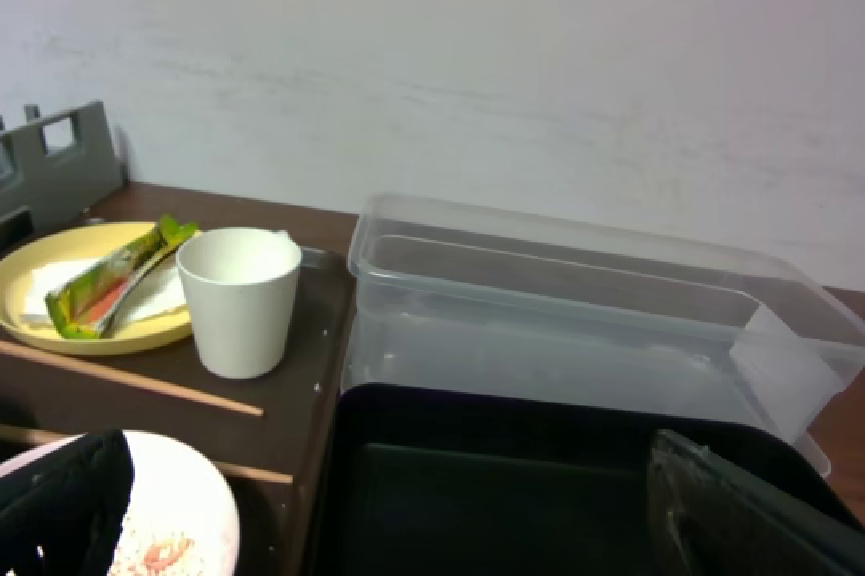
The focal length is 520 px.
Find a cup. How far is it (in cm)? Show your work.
Position in the image: (236, 261)
Edges: (238, 228), (238, 378)
Size in the image = 378 - 228 = 150 px
Physical size ≈ 10.2 cm
Distance = focal length · physical size / size in the image = 520 · 10.2 / 150 = 35.4 cm
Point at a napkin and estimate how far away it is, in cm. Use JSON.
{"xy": [157, 296], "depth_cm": 41.1}
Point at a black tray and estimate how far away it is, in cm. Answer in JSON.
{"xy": [482, 485], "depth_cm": 30.0}
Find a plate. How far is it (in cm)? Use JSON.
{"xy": [84, 242], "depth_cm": 46.4}
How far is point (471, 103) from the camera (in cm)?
54.9
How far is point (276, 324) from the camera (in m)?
0.336
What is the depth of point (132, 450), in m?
0.233
